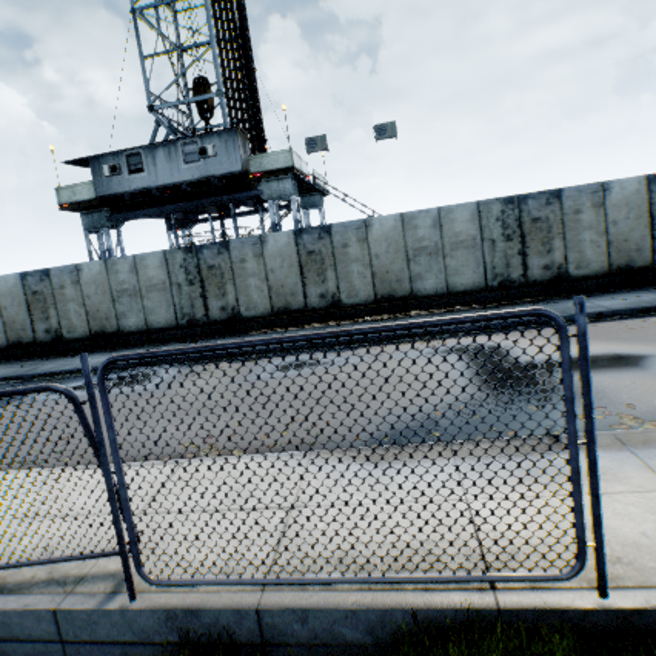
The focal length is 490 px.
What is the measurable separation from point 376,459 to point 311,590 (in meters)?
2.42

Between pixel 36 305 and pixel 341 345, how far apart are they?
12.6 meters

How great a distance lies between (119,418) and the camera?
1033 cm

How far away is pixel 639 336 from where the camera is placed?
1129cm

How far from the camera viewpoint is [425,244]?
16522 mm

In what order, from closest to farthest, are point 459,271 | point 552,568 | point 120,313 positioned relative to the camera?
point 552,568 → point 459,271 → point 120,313

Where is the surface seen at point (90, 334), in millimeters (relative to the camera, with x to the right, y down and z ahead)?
(-9271, 230, 18571)

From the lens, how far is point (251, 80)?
26.4 m

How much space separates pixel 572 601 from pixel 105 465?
12.3ft

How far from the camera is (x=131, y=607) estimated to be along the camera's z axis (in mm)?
4239

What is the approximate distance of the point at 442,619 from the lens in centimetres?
389

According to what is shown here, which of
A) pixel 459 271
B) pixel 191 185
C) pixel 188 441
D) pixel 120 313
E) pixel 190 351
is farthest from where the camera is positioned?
pixel 191 185

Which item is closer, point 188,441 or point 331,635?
point 331,635

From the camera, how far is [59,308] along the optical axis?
60.8ft

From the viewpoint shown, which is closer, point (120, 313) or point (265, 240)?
point (265, 240)

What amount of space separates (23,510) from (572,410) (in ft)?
21.3

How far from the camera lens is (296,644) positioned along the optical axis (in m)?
4.09

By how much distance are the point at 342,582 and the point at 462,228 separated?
14035 mm

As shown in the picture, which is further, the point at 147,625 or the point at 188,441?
the point at 188,441

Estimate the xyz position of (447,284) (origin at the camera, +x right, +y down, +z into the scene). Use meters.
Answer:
(3.92, -1.51, 16.69)

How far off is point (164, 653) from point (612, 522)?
4.09 meters

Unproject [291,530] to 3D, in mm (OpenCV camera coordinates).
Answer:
(-388, 2047, 5105)

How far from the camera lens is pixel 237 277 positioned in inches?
688
